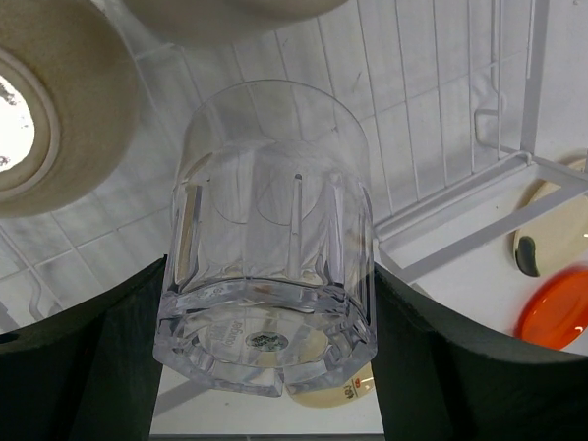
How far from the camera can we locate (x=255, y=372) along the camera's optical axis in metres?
0.114

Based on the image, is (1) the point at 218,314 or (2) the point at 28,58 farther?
(2) the point at 28,58

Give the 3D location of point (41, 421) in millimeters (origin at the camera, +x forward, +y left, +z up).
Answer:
(66, 44, -35)

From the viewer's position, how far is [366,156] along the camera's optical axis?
0.316 m

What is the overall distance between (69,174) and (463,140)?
1.064 ft

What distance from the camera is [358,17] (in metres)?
0.270

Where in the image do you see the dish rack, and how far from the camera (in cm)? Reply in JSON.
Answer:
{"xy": [434, 111], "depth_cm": 33.0}

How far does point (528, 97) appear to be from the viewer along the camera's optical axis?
327mm

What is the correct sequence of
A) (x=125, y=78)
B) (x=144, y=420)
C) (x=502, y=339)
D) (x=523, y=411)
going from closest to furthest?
(x=523, y=411), (x=502, y=339), (x=144, y=420), (x=125, y=78)

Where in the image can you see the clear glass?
(271, 248)

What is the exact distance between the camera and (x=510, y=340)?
75mm

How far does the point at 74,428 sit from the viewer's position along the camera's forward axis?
0.075 meters

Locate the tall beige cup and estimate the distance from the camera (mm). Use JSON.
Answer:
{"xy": [30, 111], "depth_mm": 133}

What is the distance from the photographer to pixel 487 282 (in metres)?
0.471

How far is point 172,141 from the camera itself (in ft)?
0.855

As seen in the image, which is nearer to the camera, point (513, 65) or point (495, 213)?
point (513, 65)

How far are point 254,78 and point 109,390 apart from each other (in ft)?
0.722

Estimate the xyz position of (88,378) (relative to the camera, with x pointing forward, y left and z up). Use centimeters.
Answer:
(8.0, 4.4, -3.4)

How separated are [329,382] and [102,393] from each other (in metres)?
0.064

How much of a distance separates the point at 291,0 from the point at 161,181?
0.200 m
